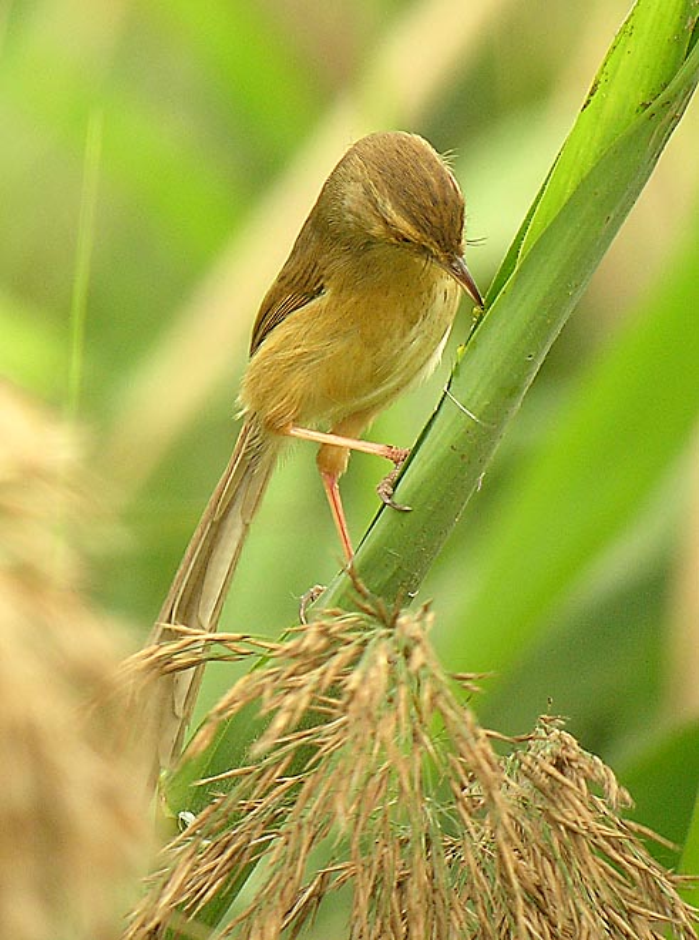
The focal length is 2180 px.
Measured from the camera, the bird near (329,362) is 37 cm away.
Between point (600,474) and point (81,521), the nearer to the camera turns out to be point (81,521).
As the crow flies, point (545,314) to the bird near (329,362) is 13 cm.
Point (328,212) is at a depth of 38 cm.
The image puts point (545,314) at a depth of 25 cm.
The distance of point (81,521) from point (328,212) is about 15 cm.
